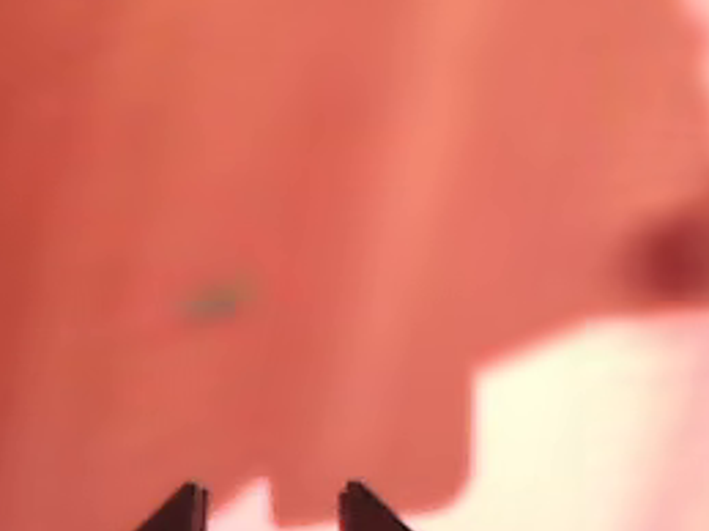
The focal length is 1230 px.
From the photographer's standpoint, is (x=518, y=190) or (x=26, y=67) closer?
(x=26, y=67)

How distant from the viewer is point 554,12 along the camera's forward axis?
17.6 centimetres

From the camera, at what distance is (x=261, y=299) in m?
0.17

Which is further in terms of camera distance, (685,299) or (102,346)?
(685,299)

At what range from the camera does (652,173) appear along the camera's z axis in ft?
0.61

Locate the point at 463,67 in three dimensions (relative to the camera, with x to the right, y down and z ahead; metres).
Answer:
(0.015, -0.028, 0.174)

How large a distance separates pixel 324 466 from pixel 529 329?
0.04m

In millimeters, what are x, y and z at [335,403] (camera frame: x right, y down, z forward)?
(-3, 20, 180)

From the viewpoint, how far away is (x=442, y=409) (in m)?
0.18

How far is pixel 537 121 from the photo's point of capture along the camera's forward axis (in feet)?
0.59

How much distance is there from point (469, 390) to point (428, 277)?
19 millimetres

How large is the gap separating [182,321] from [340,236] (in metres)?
0.03

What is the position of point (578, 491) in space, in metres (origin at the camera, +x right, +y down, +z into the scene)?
(0.034, 0.035, 0.195)

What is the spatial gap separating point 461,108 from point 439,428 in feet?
0.16

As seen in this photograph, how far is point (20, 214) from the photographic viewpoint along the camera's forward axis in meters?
0.16

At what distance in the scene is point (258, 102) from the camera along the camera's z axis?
16.8 centimetres

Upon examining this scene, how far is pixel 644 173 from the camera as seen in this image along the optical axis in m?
0.19

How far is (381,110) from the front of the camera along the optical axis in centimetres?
17.3

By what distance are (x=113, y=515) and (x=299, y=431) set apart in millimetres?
29

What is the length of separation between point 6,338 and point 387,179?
0.187ft
